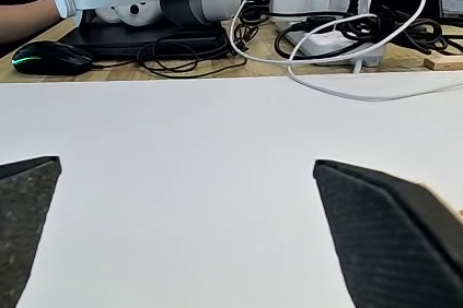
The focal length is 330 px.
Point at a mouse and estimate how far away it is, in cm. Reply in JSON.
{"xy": [44, 57], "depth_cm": 46.7}
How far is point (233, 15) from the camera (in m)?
0.514
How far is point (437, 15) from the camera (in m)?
0.583
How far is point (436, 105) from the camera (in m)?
0.329
